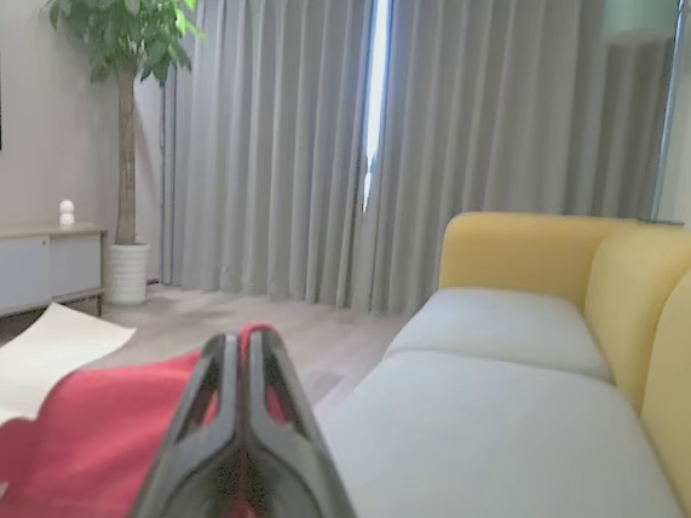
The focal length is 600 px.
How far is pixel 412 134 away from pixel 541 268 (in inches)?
52.21

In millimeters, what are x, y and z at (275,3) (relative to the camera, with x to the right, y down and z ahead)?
(-444, -1586, 3793)

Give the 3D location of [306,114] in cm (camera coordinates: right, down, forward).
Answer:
(-25.0, -89.7, 379.8)

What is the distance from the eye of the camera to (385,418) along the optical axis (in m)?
1.040

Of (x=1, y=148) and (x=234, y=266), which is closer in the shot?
(x=1, y=148)

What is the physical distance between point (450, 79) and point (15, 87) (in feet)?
7.623

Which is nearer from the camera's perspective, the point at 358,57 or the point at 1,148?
the point at 1,148

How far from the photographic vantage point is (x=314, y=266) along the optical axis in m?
3.857

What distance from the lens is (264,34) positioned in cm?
382.7

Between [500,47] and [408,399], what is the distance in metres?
2.798

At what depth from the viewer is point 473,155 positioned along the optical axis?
3.540 m

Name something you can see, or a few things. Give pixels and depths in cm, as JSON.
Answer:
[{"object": "potted plant", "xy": [127, 26], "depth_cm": 309.7}, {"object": "grey cushions", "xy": [527, 496], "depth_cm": 80.9}]

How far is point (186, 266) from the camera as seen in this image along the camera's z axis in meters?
4.092

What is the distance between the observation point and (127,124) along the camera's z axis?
11.064ft

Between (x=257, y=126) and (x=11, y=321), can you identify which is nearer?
(x=11, y=321)

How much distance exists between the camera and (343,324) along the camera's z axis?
3295 millimetres

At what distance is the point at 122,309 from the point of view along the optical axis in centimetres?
321.6

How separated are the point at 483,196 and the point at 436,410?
8.518 ft
